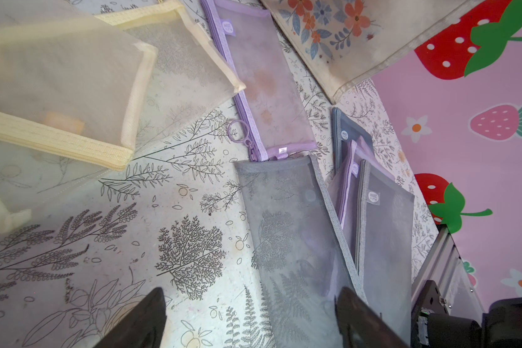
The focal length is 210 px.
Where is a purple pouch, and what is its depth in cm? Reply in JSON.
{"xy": [272, 114], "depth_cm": 27.5}
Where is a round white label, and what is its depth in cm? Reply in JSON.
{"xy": [227, 25], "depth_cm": 27.1}
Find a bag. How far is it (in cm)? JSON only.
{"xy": [302, 259], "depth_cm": 23.7}
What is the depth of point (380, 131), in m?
0.453
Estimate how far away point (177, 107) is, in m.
0.205
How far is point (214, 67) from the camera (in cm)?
24.0
